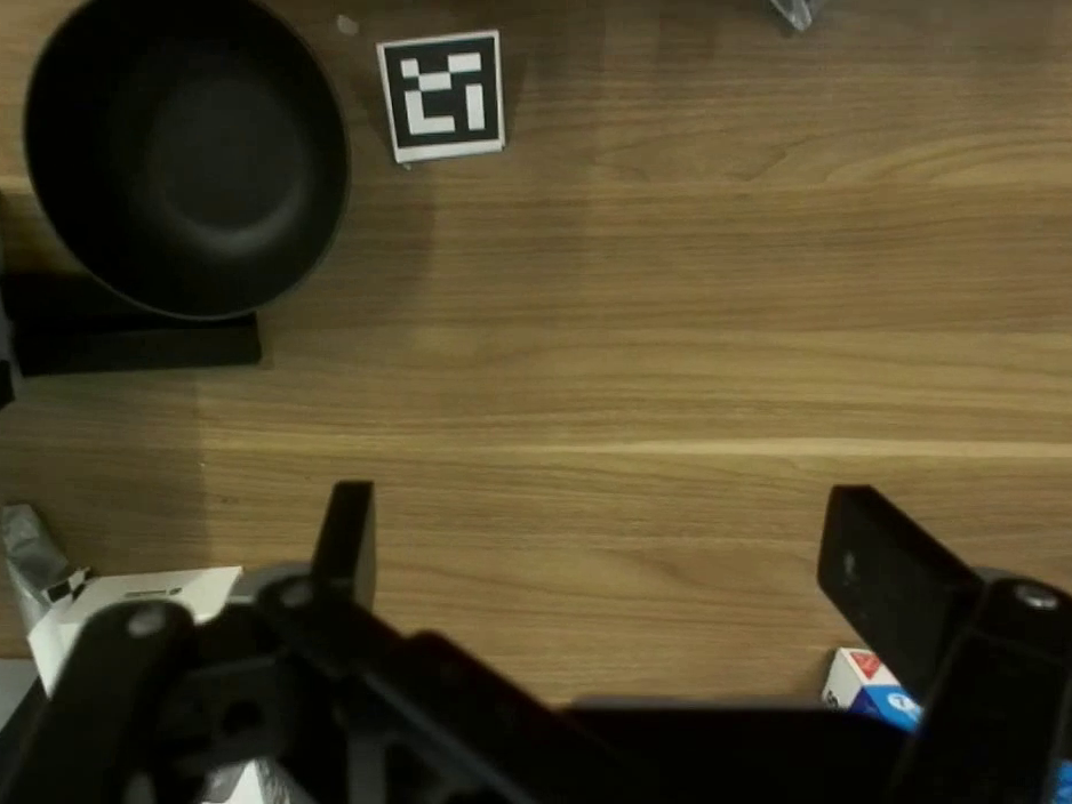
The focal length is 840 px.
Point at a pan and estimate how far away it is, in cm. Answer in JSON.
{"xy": [183, 120], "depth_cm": 50.1}
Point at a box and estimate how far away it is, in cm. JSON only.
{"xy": [864, 691], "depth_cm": 58.6}
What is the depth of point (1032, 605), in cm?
11.3
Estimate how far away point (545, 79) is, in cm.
49.1
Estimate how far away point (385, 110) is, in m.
0.499
